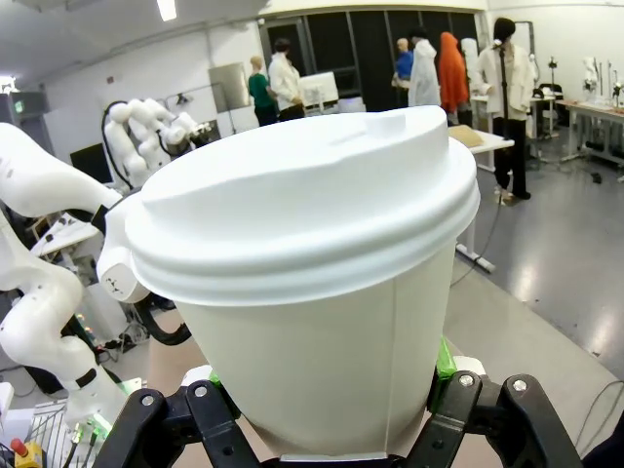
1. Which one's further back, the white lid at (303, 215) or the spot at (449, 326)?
the spot at (449, 326)
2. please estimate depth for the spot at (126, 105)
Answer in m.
roughly 1.74 meters
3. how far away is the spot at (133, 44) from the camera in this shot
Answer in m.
roughly 4.76 meters
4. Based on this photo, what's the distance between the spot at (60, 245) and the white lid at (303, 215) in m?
roughly 2.32 meters
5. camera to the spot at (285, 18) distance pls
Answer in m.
roughly 5.25 meters
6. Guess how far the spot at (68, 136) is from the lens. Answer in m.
roughly 4.98 meters
